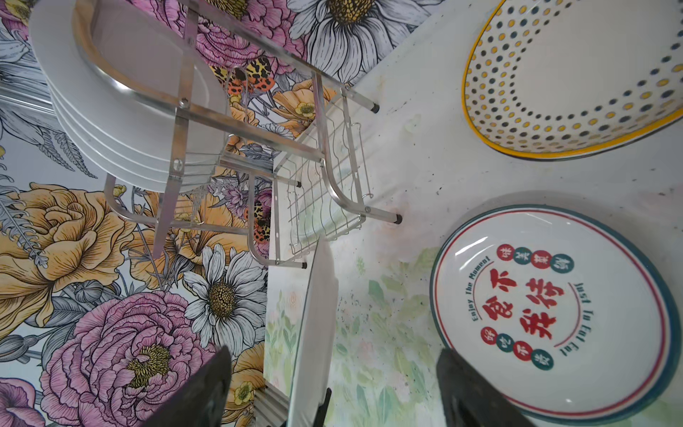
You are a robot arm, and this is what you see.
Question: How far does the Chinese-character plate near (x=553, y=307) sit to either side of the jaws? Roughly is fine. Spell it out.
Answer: two hundred twenty-eight millimetres to the right

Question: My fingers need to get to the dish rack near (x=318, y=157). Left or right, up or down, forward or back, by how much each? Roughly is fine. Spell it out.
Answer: nineteen millimetres to the left, fifteen millimetres up, two hundred eighty-five millimetres forward

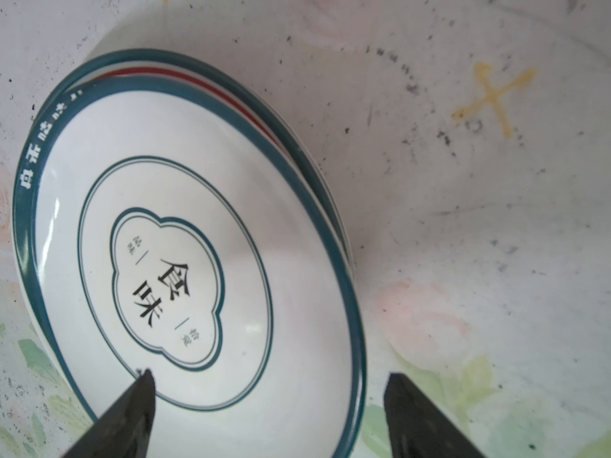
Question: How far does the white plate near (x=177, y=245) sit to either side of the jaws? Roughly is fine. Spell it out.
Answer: forty-one millimetres to the left

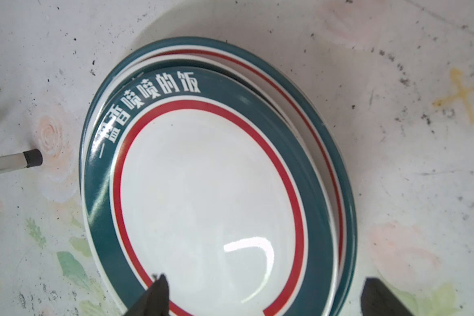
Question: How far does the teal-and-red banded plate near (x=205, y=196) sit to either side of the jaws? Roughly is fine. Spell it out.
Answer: forty millimetres to the left

